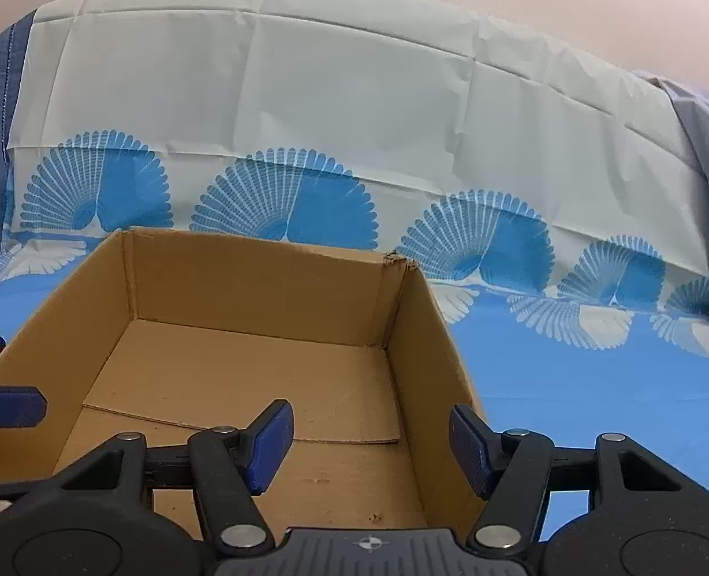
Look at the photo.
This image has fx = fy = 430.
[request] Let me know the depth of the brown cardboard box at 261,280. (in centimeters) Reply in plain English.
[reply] The brown cardboard box at 261,280 is at a depth of 40.0 cm.
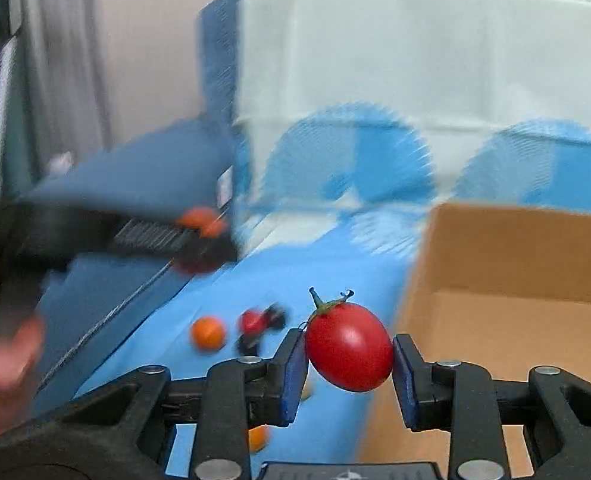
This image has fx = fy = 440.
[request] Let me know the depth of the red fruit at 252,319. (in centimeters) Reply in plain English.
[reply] The red fruit at 252,319 is at a depth of 46.9 cm.
